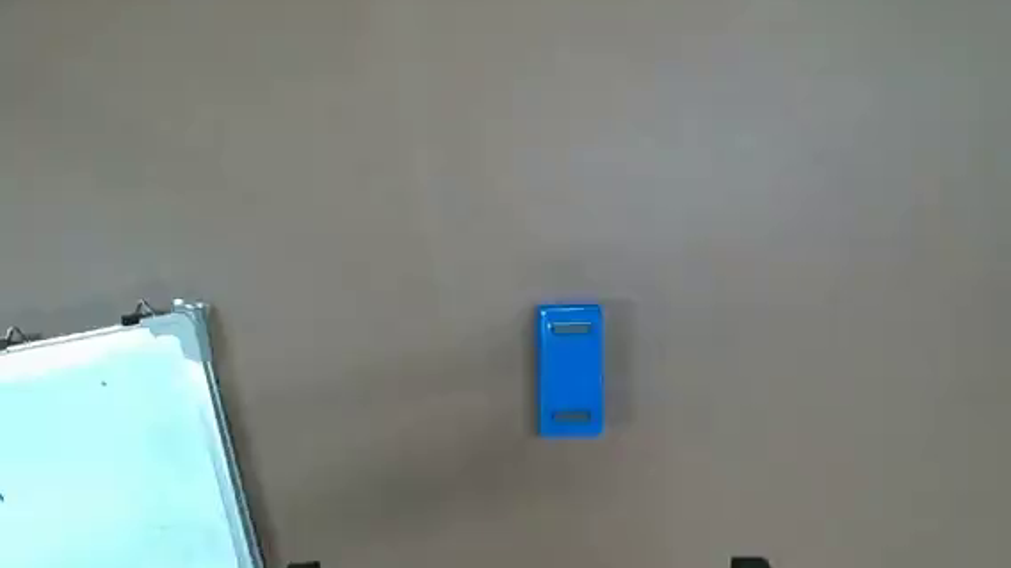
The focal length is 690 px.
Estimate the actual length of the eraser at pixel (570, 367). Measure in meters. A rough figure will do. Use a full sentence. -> Physically, the eraser at pixel (570, 367) is about 0.11 meters in length.
